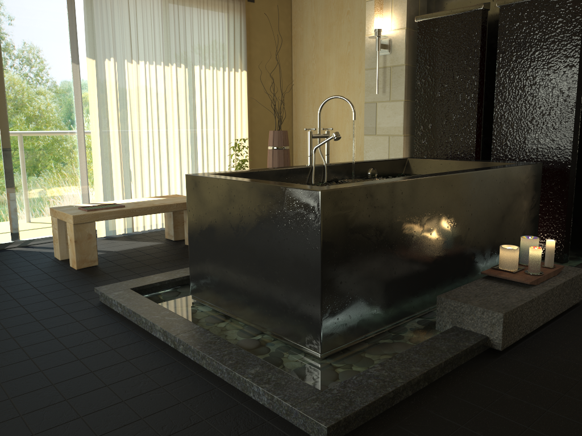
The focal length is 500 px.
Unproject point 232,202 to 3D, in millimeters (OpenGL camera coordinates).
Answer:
(-292, 40, -2501)

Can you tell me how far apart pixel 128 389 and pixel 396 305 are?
1274 mm

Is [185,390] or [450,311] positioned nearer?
[185,390]

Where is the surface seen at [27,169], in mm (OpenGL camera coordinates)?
(-2283, 355, -4368)

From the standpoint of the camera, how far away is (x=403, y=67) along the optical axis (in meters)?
4.46

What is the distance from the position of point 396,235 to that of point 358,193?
36 cm

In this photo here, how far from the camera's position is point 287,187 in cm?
217

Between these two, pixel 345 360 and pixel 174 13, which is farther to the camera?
pixel 174 13

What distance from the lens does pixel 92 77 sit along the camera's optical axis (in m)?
4.44

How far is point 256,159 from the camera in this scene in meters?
5.80

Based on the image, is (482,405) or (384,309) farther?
(384,309)

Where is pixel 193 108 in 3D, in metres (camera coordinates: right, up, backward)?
(-1.00, 1.05, -5.15)

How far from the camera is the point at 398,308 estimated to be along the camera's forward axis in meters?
2.48

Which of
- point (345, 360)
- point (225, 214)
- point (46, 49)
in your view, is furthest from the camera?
point (46, 49)

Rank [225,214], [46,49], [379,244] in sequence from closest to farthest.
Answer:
[379,244], [225,214], [46,49]

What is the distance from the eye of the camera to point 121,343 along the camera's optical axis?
7.81 feet

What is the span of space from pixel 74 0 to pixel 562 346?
4.55 meters

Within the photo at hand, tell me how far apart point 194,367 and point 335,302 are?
66 centimetres

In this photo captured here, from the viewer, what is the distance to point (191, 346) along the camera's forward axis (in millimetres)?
2158

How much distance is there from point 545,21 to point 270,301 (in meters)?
2.86

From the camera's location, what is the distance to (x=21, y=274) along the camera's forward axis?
354 cm

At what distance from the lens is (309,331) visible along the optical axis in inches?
85.7

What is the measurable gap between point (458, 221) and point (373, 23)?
2.60 meters
